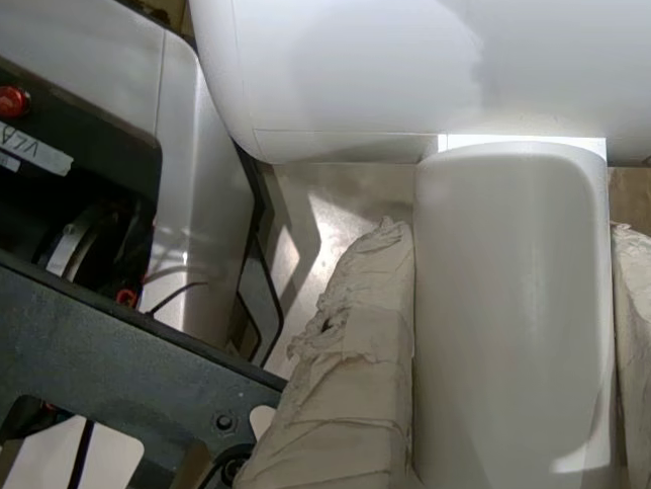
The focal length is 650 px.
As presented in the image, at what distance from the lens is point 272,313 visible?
706 millimetres

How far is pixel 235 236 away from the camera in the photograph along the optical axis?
2.188 ft

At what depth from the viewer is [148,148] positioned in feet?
2.104

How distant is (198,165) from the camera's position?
2.091 feet

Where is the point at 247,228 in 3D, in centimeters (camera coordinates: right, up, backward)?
(-7.4, 1.5, -67.1)

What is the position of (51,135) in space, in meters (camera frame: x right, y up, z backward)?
(-0.241, 0.096, -0.652)

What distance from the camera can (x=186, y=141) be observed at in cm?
63.4

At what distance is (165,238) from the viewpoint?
2.149 feet

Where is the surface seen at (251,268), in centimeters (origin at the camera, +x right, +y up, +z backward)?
(-7.2, -2.5, -68.7)

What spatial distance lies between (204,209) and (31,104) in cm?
16.9

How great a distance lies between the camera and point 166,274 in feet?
2.169

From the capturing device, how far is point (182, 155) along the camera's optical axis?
25.05 inches

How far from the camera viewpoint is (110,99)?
2.088ft
